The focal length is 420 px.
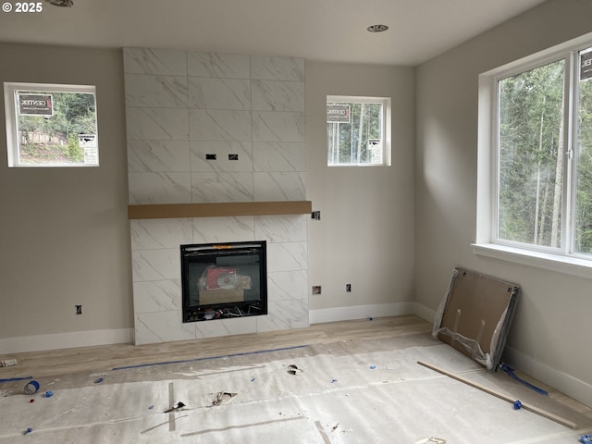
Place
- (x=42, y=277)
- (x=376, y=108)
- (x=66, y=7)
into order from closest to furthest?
(x=66, y=7) → (x=42, y=277) → (x=376, y=108)

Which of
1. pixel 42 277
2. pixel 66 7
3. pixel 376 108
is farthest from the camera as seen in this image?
pixel 376 108

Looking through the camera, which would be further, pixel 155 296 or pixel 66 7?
pixel 155 296

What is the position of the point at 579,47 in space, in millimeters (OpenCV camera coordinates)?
(1950, -1199, 2889)

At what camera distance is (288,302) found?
14.5ft

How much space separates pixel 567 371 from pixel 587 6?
244 cm

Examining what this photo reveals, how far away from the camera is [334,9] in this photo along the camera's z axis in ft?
10.1

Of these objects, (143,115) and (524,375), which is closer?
(524,375)

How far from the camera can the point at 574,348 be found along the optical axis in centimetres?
286

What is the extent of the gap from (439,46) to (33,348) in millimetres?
4745

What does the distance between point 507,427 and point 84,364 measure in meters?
3.24

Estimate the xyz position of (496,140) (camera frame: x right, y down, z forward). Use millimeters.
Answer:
(1772, -724, 3715)

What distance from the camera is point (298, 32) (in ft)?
11.7

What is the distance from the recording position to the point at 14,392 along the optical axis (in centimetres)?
308

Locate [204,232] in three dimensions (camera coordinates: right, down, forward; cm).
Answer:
(-91, 11, 418)

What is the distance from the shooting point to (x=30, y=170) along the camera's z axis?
150 inches

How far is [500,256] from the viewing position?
3.46 m

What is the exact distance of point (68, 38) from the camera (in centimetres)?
359

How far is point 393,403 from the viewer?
283cm

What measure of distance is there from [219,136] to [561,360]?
343 centimetres

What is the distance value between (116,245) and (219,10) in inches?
92.5

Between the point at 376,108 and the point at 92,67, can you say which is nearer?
the point at 92,67

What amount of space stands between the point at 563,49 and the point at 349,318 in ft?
10.3
